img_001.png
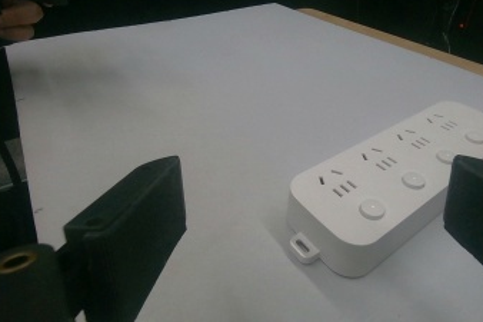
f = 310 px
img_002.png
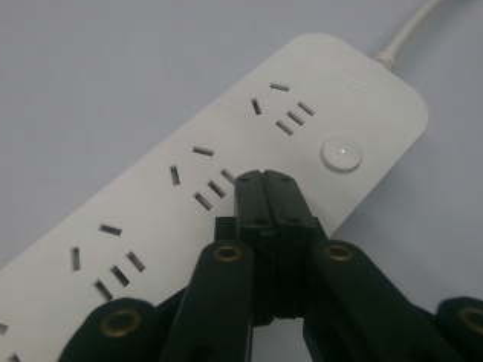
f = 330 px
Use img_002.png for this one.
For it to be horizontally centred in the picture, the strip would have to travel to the right.
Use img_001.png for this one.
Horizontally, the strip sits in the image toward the right.
